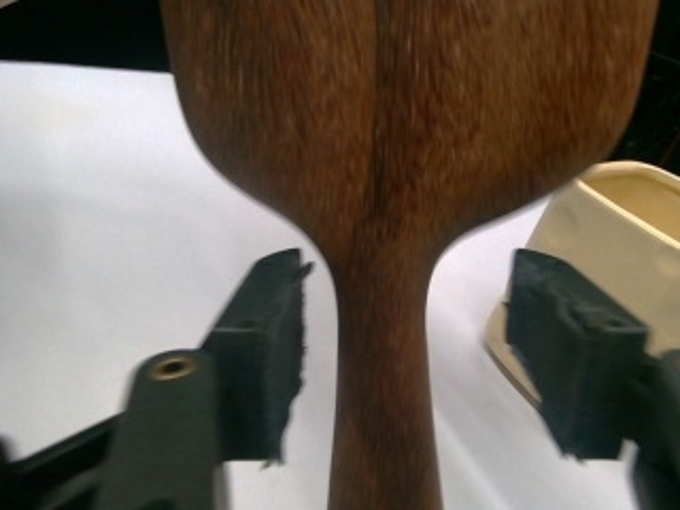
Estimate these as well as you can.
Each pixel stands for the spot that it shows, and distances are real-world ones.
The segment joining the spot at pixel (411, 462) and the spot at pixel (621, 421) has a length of 38 millimeters.
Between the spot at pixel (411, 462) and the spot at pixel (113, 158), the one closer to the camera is the spot at pixel (411, 462).
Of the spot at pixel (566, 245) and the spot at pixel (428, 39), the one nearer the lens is the spot at pixel (428, 39).
